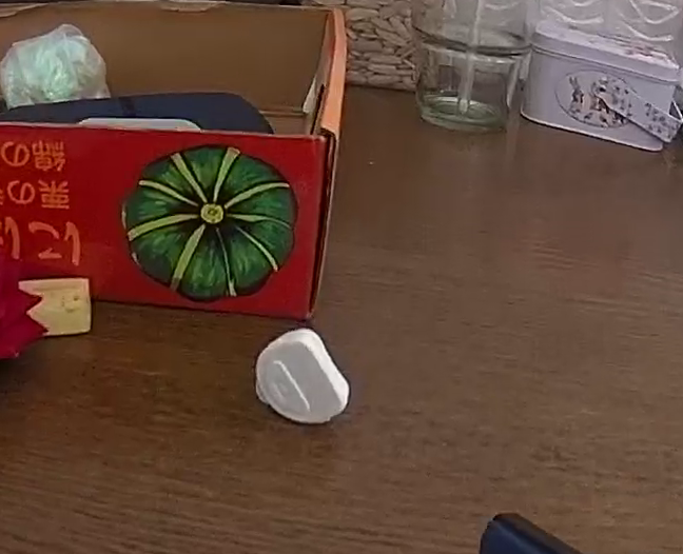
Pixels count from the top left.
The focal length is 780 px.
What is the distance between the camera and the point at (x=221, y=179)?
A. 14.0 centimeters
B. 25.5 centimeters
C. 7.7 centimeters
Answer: B
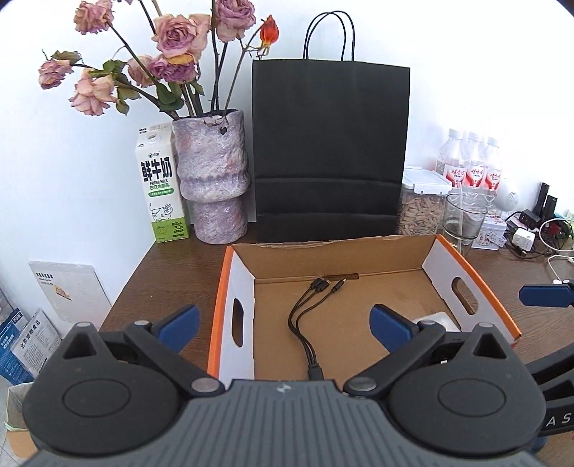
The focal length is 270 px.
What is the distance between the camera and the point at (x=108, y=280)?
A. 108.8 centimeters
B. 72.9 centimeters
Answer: B
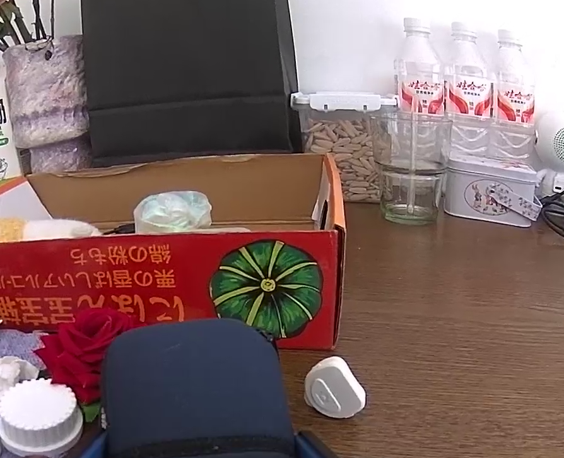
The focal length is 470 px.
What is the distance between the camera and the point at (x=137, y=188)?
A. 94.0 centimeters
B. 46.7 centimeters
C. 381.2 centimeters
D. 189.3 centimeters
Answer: B
